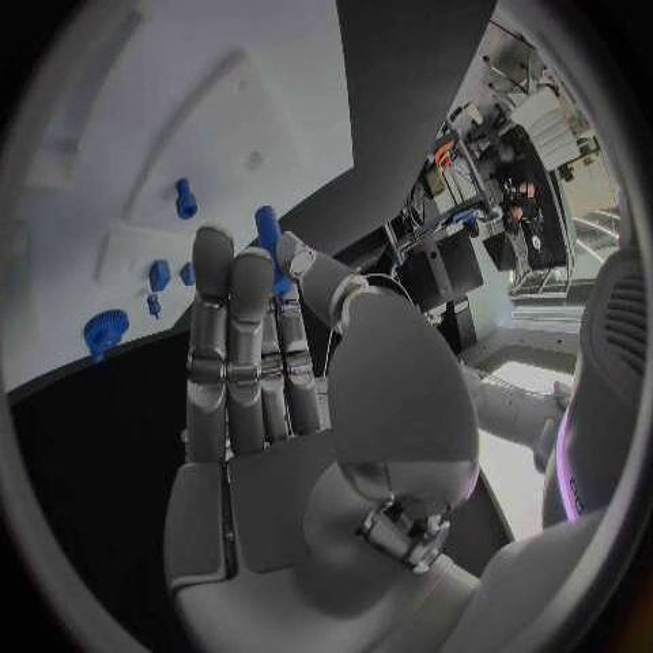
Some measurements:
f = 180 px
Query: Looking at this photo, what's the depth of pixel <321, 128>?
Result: About 4.7 in.
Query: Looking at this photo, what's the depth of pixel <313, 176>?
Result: About 6.9 in.
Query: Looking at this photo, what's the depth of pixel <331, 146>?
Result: About 5.7 in.
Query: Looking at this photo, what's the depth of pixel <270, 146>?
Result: About 4.3 in.
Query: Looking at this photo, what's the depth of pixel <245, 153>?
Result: About 4.1 in.
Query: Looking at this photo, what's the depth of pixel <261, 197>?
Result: About 6.3 in.
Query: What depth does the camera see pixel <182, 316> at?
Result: It's about 11.7 in away.
